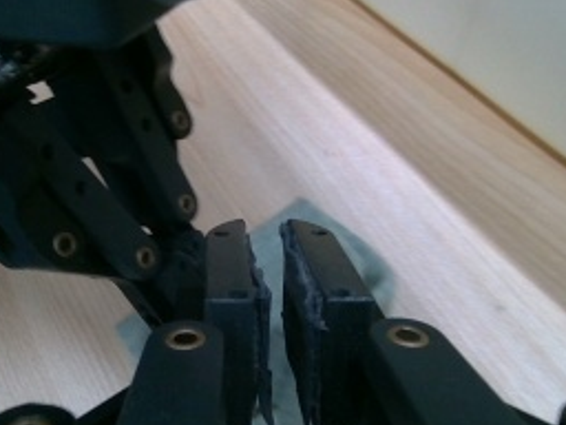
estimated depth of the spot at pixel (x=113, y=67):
101 mm.
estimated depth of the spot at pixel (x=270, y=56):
224 mm.
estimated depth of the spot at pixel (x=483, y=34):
184 mm.
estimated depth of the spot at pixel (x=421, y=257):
177 mm.
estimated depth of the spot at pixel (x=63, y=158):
85 mm.
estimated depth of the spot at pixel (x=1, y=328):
165 mm.
